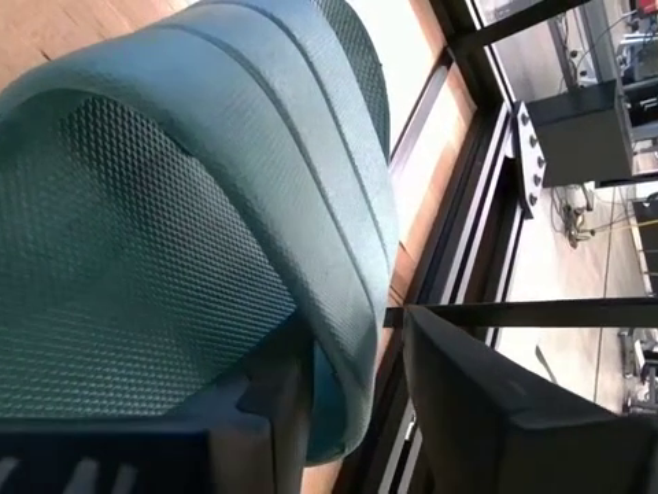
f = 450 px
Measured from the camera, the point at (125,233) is 10.7 cm away.
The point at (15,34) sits 10.3 cm from the camera.
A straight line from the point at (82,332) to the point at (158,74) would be 6.7 cm long.
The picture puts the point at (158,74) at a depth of 6.7 cm.
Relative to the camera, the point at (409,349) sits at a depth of 10.1 cm.
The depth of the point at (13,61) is 10.2 cm.
